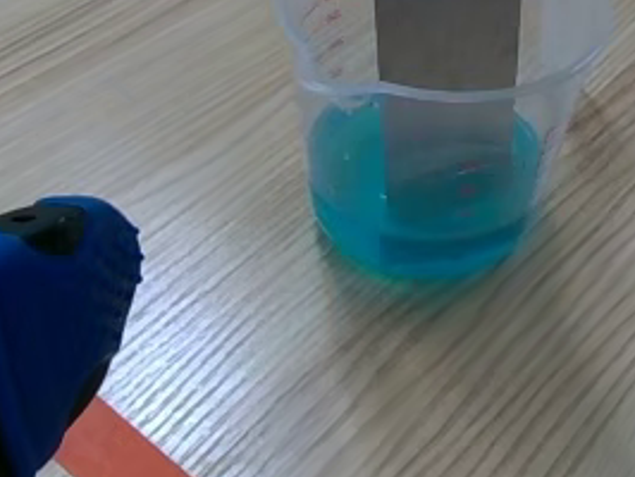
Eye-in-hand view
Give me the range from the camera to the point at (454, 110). 23.9 centimeters.
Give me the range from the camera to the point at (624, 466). 25.4 centimeters.
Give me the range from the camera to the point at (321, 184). 28.6 centimeters.
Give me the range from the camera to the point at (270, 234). 31.3 centimeters.
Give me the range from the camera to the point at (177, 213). 32.0 centimeters.
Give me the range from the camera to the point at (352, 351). 28.1 centimeters.
